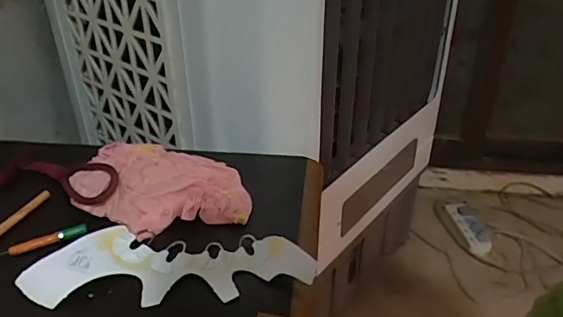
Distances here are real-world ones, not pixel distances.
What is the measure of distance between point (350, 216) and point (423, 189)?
56.5 centimetres

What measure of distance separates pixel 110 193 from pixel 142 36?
0.29 metres

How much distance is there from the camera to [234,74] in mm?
676

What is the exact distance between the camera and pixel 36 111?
0.96 metres

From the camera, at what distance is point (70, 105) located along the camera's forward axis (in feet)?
3.08

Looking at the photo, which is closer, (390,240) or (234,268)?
(234,268)

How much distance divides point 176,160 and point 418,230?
99.5cm

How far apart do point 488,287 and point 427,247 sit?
0.18 metres

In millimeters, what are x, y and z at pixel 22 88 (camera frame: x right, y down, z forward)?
(-484, -131, 922)

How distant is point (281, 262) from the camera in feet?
1.38

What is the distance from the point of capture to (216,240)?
18.08 inches

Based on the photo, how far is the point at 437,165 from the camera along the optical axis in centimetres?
146.2

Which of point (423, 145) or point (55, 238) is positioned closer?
point (55, 238)

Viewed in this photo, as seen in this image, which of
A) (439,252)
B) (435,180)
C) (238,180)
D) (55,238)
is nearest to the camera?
(55,238)

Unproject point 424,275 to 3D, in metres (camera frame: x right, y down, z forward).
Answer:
(0.370, 0.304, 1.273)

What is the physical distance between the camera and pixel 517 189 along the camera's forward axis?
145.7cm

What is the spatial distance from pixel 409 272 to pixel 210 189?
916 mm

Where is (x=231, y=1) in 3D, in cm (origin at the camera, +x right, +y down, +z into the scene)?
(-5.9, -18.7, 58.4)

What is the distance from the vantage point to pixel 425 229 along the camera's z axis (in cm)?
135.7

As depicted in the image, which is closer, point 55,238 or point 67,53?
point 55,238

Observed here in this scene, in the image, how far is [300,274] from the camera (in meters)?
0.41

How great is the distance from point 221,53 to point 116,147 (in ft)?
0.69

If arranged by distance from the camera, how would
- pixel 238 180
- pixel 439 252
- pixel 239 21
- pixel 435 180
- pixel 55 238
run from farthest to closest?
pixel 435 180
pixel 439 252
pixel 239 21
pixel 238 180
pixel 55 238
